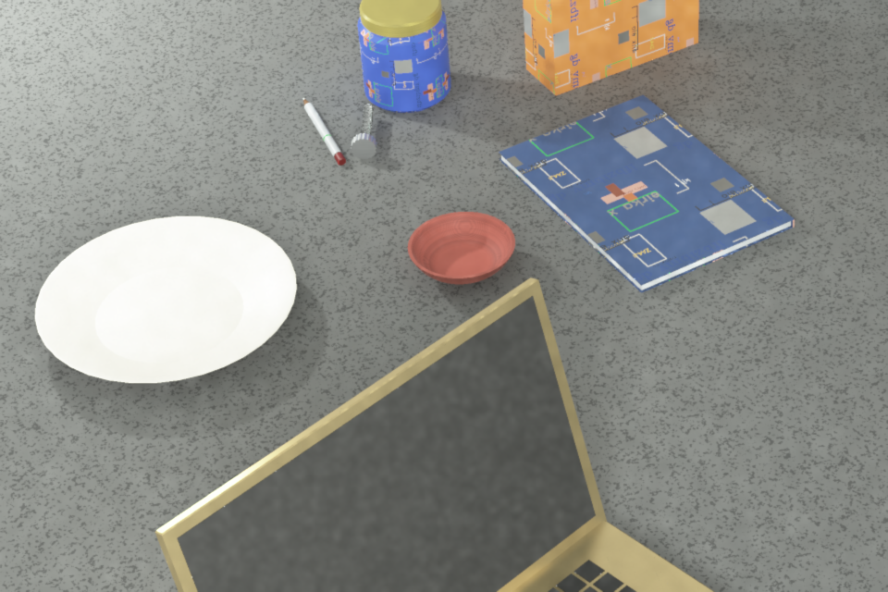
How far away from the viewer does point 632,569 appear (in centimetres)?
163.7

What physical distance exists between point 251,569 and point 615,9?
0.844 meters

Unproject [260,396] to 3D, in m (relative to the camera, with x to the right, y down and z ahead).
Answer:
(-0.151, 0.083, 1.831)

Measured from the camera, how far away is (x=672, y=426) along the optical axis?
1.770 m

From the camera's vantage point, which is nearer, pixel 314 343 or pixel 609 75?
pixel 314 343

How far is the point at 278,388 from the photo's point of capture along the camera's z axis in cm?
183.7

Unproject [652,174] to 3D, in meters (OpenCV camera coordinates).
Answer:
(0.189, -0.110, 2.016)

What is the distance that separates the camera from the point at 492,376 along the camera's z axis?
1575mm

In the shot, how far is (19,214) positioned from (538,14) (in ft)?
1.708

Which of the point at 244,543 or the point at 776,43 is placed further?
the point at 776,43

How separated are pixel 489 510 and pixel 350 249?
1.447ft

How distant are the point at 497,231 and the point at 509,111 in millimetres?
209

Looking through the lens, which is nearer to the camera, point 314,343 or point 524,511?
point 524,511

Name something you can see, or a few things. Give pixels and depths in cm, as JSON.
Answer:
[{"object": "bowl", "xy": [462, 247], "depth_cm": 196.0}, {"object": "plate", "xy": [166, 300], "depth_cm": 193.0}]

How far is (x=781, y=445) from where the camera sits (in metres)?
1.745

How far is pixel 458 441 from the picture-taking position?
1.565 meters

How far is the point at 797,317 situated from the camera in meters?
1.862

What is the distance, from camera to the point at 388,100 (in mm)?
2122
